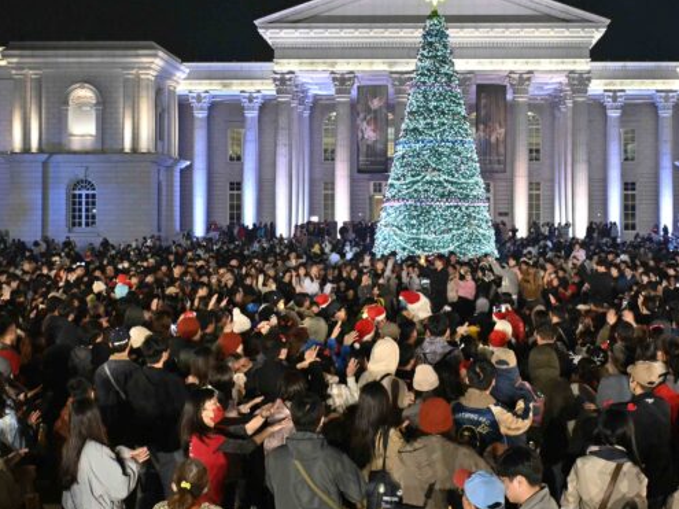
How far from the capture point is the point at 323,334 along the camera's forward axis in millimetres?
12897

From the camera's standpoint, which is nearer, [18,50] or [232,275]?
[232,275]

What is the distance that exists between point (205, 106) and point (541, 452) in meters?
48.9

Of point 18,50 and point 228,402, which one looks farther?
point 18,50

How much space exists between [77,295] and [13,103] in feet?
132

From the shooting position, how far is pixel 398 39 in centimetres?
4874

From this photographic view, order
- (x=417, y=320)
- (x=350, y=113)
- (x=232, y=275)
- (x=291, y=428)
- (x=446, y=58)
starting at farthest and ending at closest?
1. (x=350, y=113)
2. (x=446, y=58)
3. (x=232, y=275)
4. (x=417, y=320)
5. (x=291, y=428)

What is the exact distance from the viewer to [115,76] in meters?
52.5

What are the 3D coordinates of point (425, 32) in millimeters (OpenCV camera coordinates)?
(2206, -5675, 28814)

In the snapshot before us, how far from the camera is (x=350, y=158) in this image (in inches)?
2118

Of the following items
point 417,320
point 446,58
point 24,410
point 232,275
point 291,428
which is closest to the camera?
point 291,428

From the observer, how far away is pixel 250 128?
2136 inches

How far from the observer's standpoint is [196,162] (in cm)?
5705

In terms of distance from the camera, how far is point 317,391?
32.0ft

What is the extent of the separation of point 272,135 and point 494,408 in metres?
48.8

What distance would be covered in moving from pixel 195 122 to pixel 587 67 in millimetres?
20056

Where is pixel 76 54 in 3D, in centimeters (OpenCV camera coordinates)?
(-1206, -920, 5255)

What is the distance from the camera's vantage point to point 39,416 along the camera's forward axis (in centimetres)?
1100

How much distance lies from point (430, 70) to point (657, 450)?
21.0m

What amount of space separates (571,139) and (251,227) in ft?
47.5

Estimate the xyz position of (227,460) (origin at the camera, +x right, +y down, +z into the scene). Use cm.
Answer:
(-75, 137, 775)

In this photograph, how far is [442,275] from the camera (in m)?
19.3

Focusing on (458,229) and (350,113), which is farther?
(350,113)
